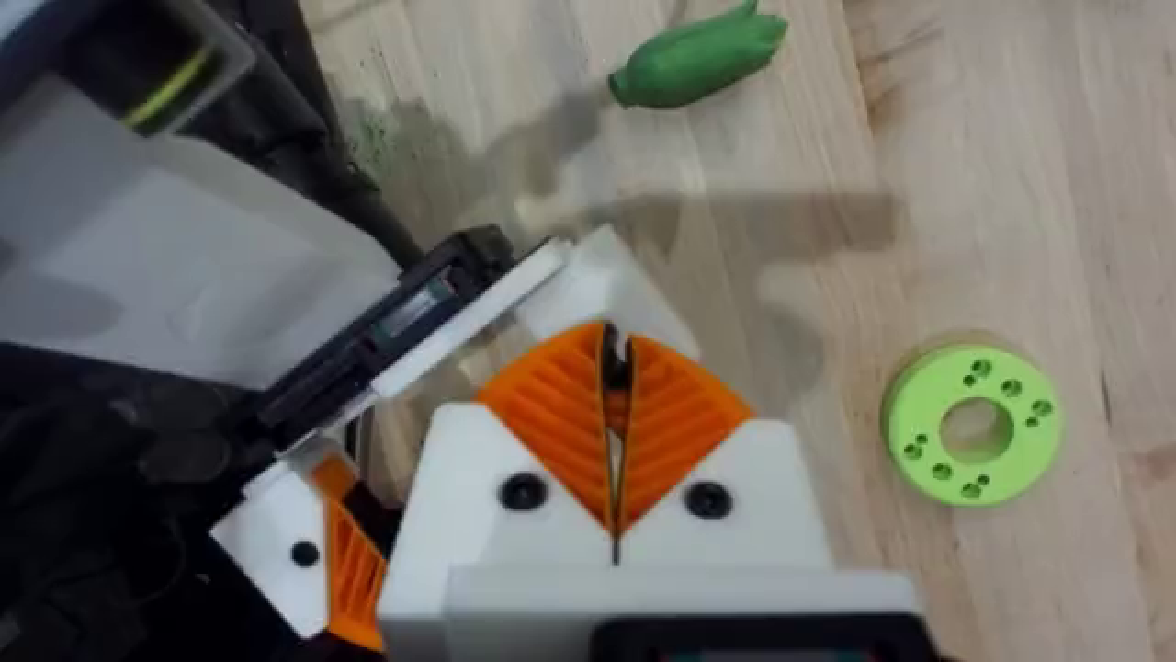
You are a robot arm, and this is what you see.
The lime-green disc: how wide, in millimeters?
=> 87 mm
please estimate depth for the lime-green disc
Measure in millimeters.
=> 364 mm
